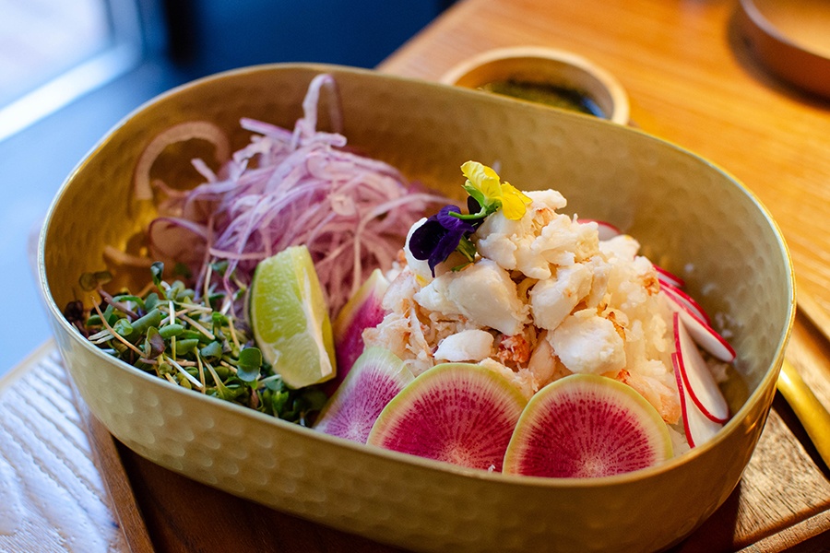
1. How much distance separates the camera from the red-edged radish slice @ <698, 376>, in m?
~0.360 m.
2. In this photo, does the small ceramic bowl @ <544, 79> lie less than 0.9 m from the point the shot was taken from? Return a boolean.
True
